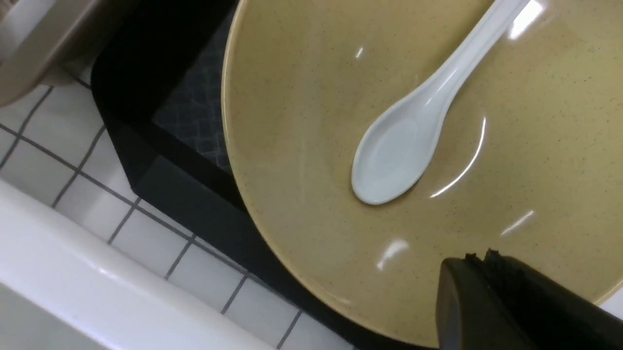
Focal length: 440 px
When pixel column 29, row 73 and pixel column 531, row 307 are compared by camera distance, the farther is pixel column 29, row 73.
From where the picture was taken, pixel column 100, row 296 is about 13.1 cm away.
Of the two, pixel column 88, row 247 and pixel column 93, row 178, the farther is pixel column 93, row 178.
Along the camera's viewing axis, pixel column 86, row 311 is 13.0 cm out.
Pixel column 531, row 307 lies at a distance from pixel column 100, row 296 of about 11.6 cm.
The estimated depth of pixel column 206, row 332 from the camera is 13.2 cm.
